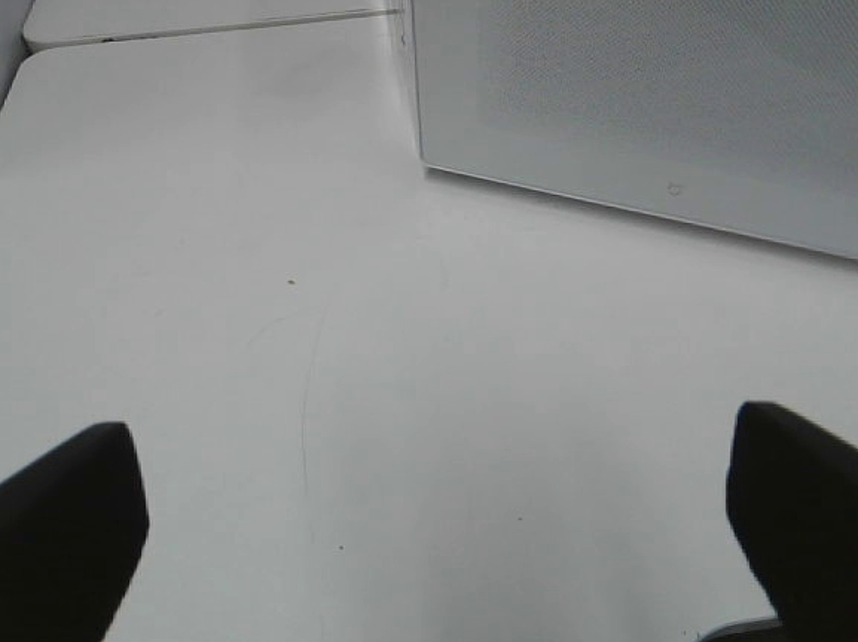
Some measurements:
Measure the sideways offset of the microwave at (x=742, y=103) from the jaws. A rough figure will do.
=> right: 16 cm
Approach-axis distance from fingertips to the microwave, please. A rough figure will do.
=> 28 cm
In the gripper frame, where vertically is the microwave compared with the gripper's line of pointing? A rough figure will do.
=> up: 3 cm
